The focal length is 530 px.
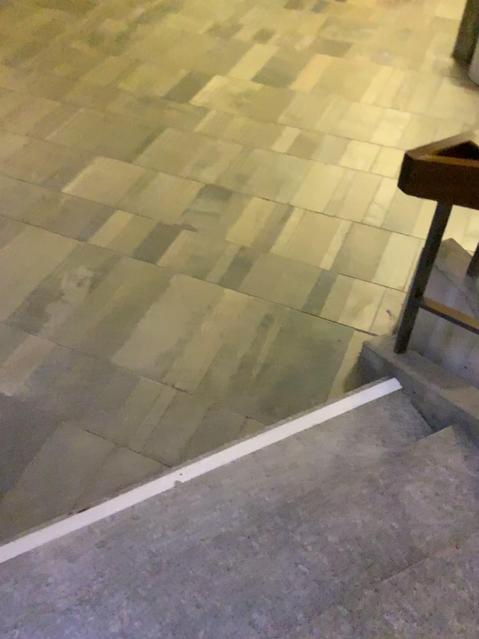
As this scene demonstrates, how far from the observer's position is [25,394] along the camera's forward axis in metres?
2.16

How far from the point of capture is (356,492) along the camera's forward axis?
1560 millimetres

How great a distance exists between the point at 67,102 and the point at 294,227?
2010mm

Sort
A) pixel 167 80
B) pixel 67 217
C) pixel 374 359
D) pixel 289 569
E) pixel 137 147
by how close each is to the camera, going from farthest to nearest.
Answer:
pixel 167 80, pixel 137 147, pixel 67 217, pixel 374 359, pixel 289 569

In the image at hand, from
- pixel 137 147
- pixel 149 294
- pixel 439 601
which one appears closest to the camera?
pixel 439 601

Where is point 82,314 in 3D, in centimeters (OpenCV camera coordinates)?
(-72, 1, 243)

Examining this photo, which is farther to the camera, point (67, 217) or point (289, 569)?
point (67, 217)

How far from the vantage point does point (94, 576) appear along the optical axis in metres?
1.54

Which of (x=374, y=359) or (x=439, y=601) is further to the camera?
(x=374, y=359)

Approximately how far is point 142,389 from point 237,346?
0.44 m

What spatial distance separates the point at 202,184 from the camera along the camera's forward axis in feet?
10.0

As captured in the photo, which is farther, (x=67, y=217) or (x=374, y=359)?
(x=67, y=217)

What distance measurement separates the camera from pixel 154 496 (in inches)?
68.4

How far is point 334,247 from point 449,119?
1.47 m

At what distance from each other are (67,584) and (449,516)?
1.11m

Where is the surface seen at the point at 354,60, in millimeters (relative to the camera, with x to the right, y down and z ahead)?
(880, -1920, 4020)

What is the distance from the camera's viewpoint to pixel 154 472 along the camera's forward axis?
192cm

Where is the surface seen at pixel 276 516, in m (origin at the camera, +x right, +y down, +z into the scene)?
(0.11, 0.59, 1.54)

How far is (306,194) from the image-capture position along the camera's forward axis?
9.73 feet

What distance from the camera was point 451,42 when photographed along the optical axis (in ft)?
13.4

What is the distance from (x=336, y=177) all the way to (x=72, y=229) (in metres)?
1.51

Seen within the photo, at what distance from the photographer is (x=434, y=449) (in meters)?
1.63

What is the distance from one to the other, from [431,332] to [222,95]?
247cm
